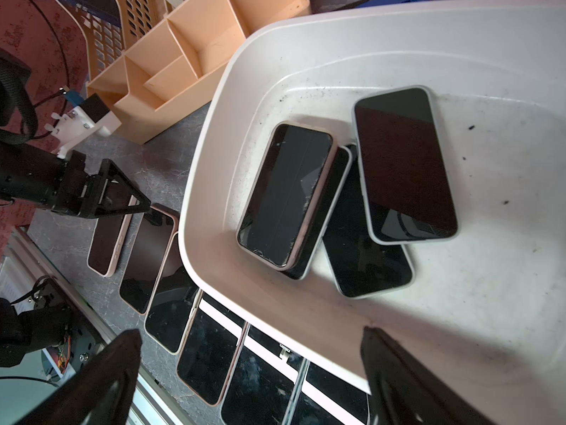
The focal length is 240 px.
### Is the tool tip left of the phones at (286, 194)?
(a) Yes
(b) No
a

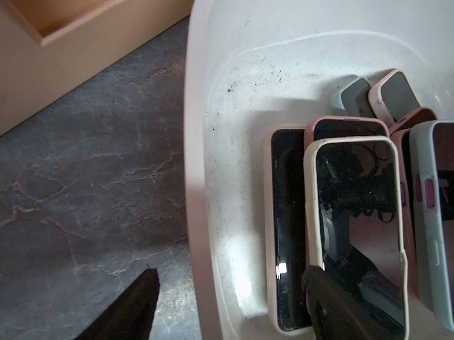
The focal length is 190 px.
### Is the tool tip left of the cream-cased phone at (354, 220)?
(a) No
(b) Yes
b

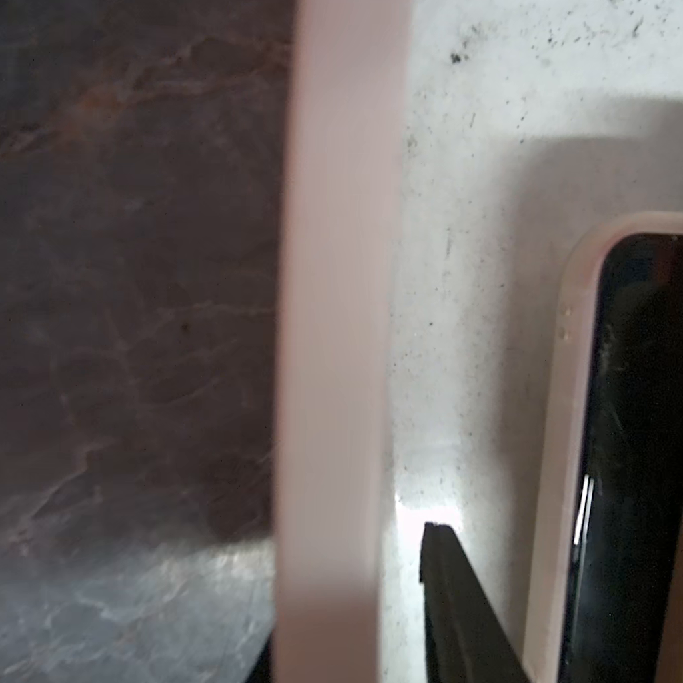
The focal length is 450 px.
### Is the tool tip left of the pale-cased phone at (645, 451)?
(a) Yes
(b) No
a

